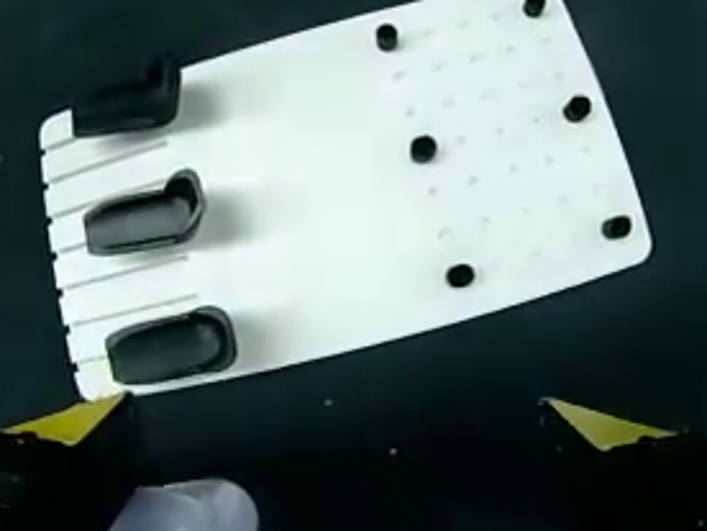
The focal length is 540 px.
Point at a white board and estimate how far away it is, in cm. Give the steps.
Pixel: (354, 168)
Opposite edges: (293, 35), (373, 346)
Apparent span = √((373 - 293)² + (346 - 35)²) = 321 px
Real span ≈ 16.0 cm
Depth = focal length × real span / apparent span = 540 × 16.0 / 321 = 26.9 cm
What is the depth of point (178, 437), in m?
0.250
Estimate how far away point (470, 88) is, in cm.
25.7
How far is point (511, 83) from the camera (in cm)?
25.5
